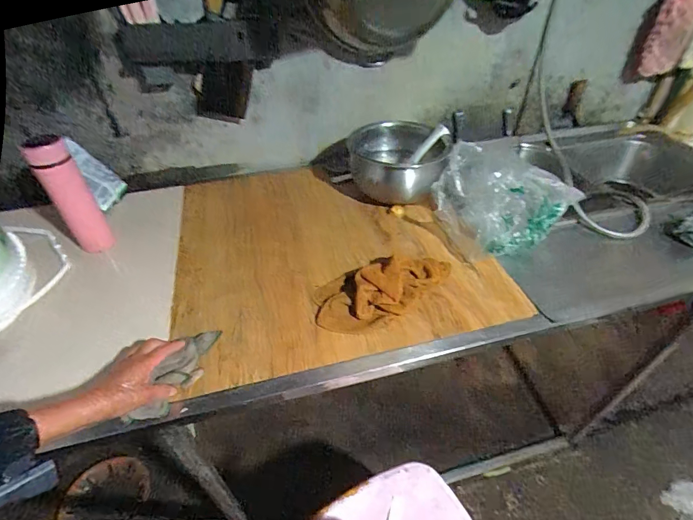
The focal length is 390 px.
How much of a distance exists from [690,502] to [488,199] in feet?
3.678

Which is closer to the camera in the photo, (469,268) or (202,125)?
(469,268)

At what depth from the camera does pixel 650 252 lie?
2.425 ft

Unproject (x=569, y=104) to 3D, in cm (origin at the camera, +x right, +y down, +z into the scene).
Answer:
(74.0, -51.7, 128.0)

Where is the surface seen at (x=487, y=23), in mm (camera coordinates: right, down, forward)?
(286, -477, 779)

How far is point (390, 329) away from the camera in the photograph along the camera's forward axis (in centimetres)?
63.5

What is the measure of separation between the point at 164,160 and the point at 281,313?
1.858 ft

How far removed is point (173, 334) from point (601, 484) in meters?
1.295

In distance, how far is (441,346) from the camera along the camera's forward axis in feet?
1.991

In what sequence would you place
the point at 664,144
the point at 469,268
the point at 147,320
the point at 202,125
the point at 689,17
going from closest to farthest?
the point at 469,268, the point at 147,320, the point at 202,125, the point at 689,17, the point at 664,144

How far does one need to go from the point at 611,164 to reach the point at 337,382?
1.162 m

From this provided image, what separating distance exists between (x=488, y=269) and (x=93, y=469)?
1.299 metres

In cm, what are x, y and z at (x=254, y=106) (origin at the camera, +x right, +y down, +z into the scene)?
(-22.3, -37.3, 93.4)

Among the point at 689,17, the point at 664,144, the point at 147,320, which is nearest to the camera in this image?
the point at 147,320

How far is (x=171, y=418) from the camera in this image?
1.753 feet

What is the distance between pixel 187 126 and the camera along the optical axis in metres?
0.935

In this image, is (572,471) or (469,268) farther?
(572,471)

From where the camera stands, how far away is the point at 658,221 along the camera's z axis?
0.833 m

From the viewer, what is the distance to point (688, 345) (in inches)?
70.11

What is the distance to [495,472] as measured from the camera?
3.898 feet

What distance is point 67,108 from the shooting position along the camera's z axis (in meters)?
0.845

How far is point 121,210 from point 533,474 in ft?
4.464

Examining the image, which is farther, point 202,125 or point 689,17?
point 689,17
